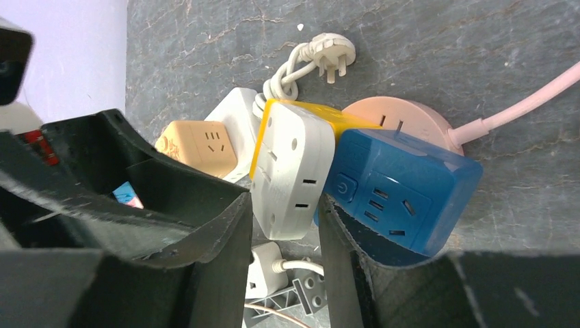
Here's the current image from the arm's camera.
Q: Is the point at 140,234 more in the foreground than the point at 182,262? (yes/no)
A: no
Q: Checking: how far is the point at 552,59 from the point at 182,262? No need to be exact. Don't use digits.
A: twenty-one centimetres
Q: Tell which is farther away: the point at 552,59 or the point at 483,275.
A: the point at 552,59
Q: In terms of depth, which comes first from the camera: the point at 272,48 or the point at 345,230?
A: the point at 345,230
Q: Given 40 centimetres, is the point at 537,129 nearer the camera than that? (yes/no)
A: yes
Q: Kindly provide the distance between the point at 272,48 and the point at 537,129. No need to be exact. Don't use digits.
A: twenty-three centimetres
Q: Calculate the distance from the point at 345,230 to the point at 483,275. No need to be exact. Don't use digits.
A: six centimetres
